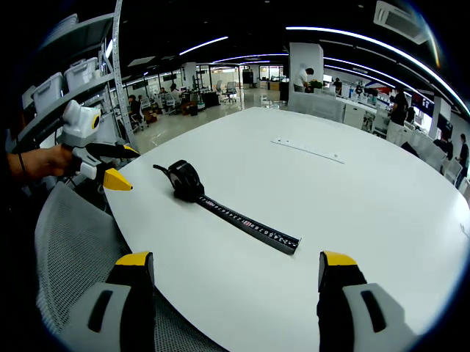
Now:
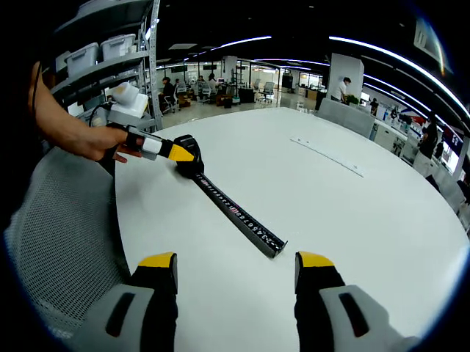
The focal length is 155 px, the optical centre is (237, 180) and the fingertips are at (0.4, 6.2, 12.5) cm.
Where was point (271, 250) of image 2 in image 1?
[290, 249]
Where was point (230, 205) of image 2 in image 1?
[242, 220]
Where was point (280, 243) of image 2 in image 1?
[295, 241]
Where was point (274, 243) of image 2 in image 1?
[290, 242]
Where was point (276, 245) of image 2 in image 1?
[292, 244]
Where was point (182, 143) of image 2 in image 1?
[179, 170]
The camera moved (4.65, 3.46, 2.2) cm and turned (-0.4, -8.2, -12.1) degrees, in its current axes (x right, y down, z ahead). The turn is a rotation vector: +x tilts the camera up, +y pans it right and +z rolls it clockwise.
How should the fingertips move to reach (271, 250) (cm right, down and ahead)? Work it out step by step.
In image 1: (290, 249)
Lens distortion: too large to triangulate
Depth by eye ≈ 19.7 cm
Right of the camera ≈ 4.7 cm
Down from the camera ≈ 9.7 cm
From the fingertips = (right, down, depth) − fingertips = (4.7, 9.7, 19.7) − (0.4, 6.2, 12.5) = (4.3, 3.5, 7.2) cm
Would the fingertips close on that exact spot? no
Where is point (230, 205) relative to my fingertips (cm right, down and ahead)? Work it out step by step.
In image 1: (242, 220)
Lens distortion: small
With the camera's turn undone = (242, 220) rotated by (0.4, 8.2, 12.1) degrees = (256, 222)
Parallax in x = 256 − 230 = 26 px
Pixels from centre = 256 − 237 = 19 px
Depth = (focal length × move right − pixels from centre × move ahead) / parallax = (155 × 4.65 − 19 × 2.2) / 26 = (720.75 − 41.8) / 26 = 678.95 / 26 = 26.1 cm
Right of the camera ≈ -1.3 cm
Down from the camera ≈ 4.3 cm
From the fingertips = (right, down, depth) − fingertips = (-1.3, 4.3, 26.1) − (0.4, 6.2, 12.5) = (-1.7, -1.9, 13.6) cm
Would the fingertips close on that exact spot? no
